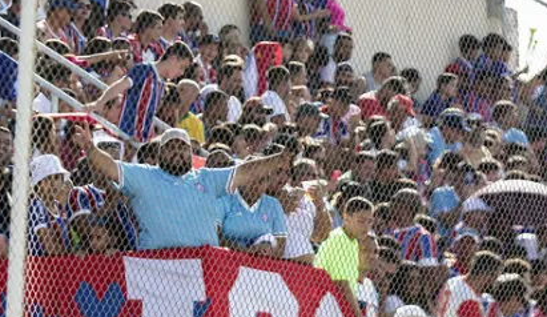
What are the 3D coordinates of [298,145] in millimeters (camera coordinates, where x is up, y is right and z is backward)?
(64, 129, -18305)

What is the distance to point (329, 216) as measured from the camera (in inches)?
694

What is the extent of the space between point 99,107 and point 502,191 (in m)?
2.66

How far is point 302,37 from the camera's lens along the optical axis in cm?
2371

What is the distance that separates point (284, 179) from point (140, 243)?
165cm

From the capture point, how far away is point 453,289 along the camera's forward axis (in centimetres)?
1825

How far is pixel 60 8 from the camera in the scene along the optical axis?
2097 centimetres

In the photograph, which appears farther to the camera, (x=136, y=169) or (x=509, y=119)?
(x=509, y=119)

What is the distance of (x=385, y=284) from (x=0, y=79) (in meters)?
2.68

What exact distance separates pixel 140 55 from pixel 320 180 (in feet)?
11.3

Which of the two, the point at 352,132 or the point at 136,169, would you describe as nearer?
the point at 136,169

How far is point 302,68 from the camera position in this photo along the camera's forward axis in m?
23.0

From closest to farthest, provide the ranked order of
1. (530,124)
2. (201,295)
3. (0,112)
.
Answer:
(201,295) → (0,112) → (530,124)

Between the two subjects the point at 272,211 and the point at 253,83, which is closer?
the point at 272,211

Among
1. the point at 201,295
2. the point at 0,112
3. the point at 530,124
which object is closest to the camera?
the point at 201,295

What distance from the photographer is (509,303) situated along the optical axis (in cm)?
1857

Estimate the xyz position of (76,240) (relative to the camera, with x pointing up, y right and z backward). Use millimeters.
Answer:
(-354, -851, -15525)

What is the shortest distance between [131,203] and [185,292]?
2.01 ft

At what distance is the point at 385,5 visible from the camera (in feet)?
81.4

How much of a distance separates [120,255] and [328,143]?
537cm

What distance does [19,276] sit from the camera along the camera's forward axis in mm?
12976

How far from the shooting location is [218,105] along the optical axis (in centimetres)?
2087

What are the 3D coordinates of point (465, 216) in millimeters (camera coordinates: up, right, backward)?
(-328, 1085, -20393)
